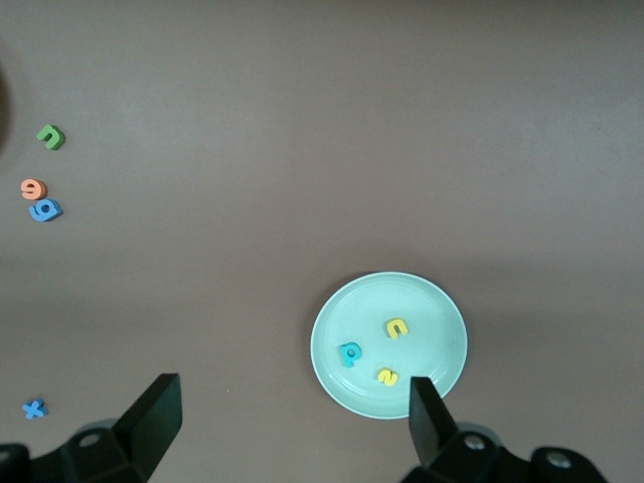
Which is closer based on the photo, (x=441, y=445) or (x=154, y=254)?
(x=441, y=445)

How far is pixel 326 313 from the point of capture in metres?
0.491

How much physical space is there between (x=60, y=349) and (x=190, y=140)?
33.9 cm

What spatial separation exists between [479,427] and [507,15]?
0.526 m

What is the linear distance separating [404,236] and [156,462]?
0.405m

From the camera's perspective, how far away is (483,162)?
0.477 meters

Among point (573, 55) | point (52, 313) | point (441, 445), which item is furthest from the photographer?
point (52, 313)

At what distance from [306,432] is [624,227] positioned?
1.626 feet

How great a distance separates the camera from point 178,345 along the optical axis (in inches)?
20.61

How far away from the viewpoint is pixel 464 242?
493 millimetres

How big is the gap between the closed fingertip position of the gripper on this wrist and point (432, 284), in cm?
34.5

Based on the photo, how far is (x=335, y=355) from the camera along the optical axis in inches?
20.18

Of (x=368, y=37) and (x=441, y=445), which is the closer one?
(x=441, y=445)

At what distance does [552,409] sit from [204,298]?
0.494m

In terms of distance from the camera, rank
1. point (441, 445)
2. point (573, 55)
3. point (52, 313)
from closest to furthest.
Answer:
point (441, 445)
point (573, 55)
point (52, 313)

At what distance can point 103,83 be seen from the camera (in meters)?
0.470

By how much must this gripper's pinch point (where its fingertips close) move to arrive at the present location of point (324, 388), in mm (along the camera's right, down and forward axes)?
(11, 139, 365)

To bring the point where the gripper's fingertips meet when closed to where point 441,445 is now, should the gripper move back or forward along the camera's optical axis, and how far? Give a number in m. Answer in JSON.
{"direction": "back", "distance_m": 0.052}

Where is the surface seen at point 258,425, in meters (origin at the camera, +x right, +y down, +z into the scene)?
(-0.092, 0.254, 0.540)

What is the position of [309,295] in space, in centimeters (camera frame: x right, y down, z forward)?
(-2.0, 6.8, 50.8)

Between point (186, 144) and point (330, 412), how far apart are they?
0.401m

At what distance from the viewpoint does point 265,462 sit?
549 millimetres

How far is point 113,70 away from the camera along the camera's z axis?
46.8 cm

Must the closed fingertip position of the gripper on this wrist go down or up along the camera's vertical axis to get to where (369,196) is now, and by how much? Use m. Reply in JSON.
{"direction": "up", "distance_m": 0.118}

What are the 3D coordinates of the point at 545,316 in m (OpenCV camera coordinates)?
(0.290, 0.096, 0.506)

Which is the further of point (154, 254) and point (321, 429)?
point (321, 429)

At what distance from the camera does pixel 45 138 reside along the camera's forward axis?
18.79 inches
